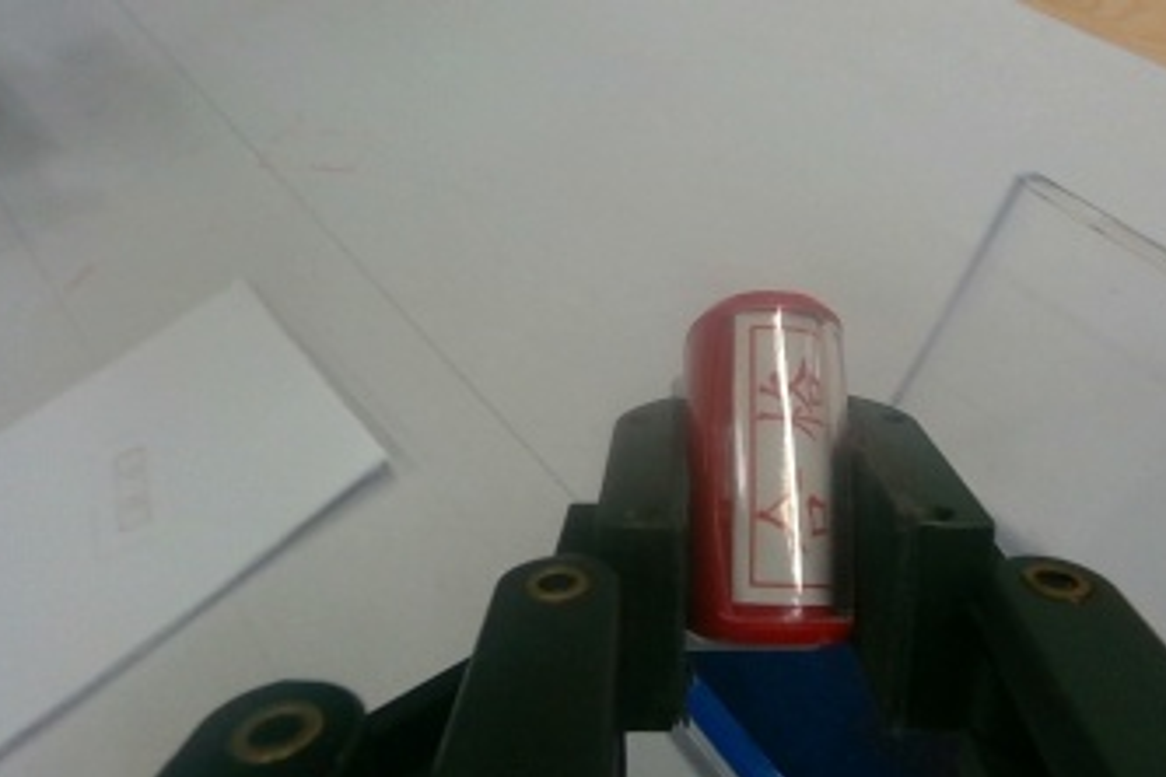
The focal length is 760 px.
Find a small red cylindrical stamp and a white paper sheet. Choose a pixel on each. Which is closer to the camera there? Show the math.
Small red cylindrical stamp: at (761, 355), depth ≈ 9.7 cm
White paper sheet: at (159, 477), depth ≈ 23.6 cm
Depths: 9.7 < 23.6
Closer to the camera: small red cylindrical stamp
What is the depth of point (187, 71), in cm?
35.7
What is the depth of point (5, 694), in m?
0.203
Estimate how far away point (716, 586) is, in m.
0.089
